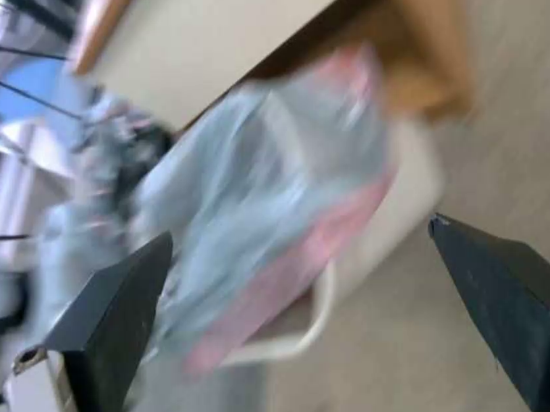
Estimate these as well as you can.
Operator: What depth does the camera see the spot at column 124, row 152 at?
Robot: 114.6 centimeters
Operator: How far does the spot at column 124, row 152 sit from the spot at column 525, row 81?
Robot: 113.7 centimeters
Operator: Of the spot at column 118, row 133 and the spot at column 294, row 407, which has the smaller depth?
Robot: The spot at column 294, row 407
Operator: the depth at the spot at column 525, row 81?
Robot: 44.1 centimeters
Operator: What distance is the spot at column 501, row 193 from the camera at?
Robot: 43.3 centimeters
